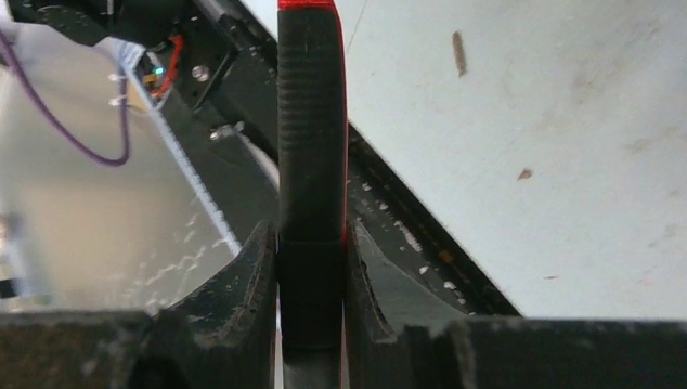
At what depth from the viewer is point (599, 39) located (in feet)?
0.783

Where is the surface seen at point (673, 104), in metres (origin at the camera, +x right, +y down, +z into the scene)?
(0.153, -0.042, 0.223)

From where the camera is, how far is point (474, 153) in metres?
0.275

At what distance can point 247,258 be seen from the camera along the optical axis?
0.359 feet

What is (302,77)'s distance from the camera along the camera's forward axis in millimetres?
105

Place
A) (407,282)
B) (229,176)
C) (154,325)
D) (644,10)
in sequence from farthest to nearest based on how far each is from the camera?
(229,176) > (644,10) > (407,282) > (154,325)

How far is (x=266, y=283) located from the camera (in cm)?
10.3

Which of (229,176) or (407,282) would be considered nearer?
(407,282)

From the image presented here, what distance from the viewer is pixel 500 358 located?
3.4cm

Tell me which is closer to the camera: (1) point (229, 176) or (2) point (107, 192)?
(1) point (229, 176)

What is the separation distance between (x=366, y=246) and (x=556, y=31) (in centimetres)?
19.6

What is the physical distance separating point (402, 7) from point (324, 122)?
0.221 m

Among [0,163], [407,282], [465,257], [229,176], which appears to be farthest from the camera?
[0,163]

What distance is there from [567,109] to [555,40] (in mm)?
38

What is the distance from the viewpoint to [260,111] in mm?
365

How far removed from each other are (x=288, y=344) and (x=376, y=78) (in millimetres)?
225

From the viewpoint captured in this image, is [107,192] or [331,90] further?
[107,192]

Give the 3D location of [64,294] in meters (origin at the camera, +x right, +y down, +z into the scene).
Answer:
(-0.339, 0.121, 0.548)

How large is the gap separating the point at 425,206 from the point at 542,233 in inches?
2.72

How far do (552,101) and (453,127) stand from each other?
0.055 metres

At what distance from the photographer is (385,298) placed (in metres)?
0.087

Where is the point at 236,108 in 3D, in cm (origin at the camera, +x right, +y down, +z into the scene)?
(-8.9, -7.1, 38.0)

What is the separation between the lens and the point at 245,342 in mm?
77
